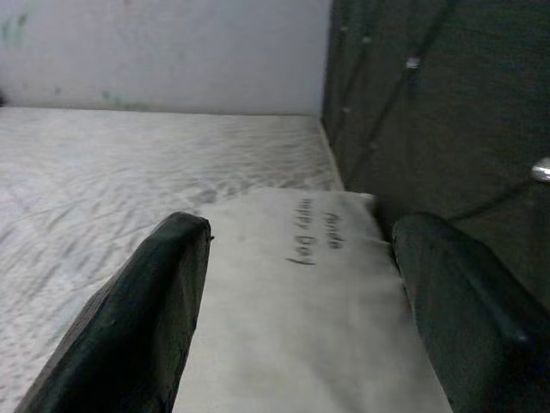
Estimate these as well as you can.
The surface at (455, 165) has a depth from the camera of 372 millimeters.
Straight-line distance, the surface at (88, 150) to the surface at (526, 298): 1169 millimeters.
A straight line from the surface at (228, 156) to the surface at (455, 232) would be 978 millimeters long.
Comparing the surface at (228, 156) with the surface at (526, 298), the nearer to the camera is the surface at (526, 298).
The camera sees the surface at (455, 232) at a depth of 84 millimeters.
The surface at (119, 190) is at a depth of 855 millimeters.
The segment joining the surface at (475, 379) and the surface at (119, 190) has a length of 895 millimeters.
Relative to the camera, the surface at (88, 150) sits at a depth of 1045 millimeters.
